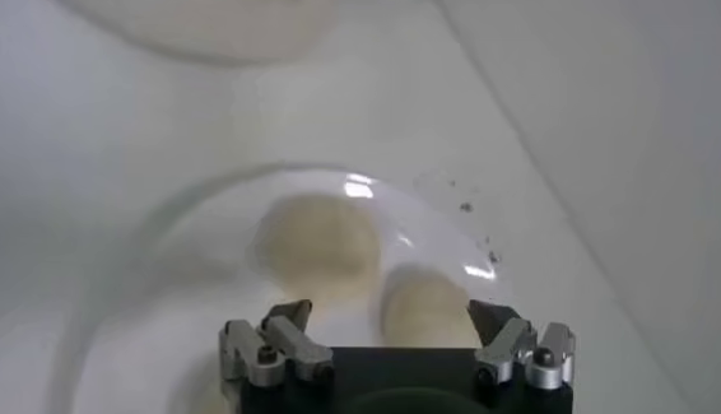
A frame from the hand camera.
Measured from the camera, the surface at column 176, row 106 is 33.4 cm away.
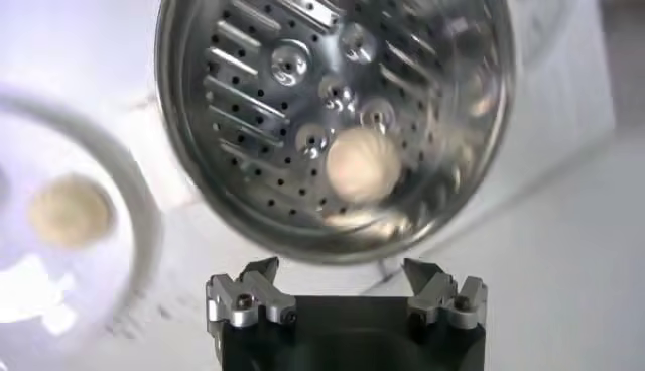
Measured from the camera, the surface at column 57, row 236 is 38.6 cm away.
